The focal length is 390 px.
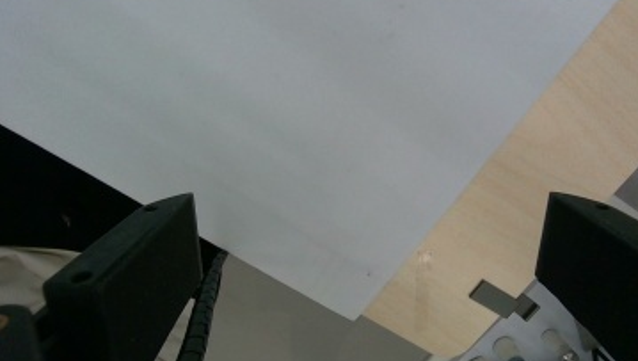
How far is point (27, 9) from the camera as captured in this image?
0.964 feet

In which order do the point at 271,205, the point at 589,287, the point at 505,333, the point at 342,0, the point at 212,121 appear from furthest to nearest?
the point at 505,333, the point at 271,205, the point at 212,121, the point at 342,0, the point at 589,287

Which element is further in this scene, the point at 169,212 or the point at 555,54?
the point at 555,54

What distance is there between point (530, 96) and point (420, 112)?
0.293 ft

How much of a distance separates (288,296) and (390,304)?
36.82 inches

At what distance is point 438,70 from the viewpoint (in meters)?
0.300

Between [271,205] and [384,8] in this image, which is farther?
[271,205]

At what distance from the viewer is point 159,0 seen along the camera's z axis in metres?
0.290

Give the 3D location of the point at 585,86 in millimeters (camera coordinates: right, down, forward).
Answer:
(228, -81, 321)

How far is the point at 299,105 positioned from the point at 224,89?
60mm

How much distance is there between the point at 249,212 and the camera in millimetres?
337

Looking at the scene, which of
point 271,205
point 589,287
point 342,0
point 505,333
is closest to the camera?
point 589,287

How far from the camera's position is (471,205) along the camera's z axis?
35.6cm

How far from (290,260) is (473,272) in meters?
0.183

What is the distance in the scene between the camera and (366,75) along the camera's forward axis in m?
0.302

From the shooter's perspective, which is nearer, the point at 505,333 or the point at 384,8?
the point at 384,8

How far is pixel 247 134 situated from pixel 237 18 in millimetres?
87

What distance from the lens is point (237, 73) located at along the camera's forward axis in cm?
30.4

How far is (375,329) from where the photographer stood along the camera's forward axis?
1312 mm

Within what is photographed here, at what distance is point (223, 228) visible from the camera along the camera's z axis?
13.48 inches

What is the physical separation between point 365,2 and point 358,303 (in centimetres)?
26.0

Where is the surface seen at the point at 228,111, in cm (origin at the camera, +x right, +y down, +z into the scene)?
(-7.2, -5.5, 31.2)

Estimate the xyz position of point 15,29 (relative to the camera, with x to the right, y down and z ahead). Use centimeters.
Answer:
(-22.7, -11.3, 29.8)
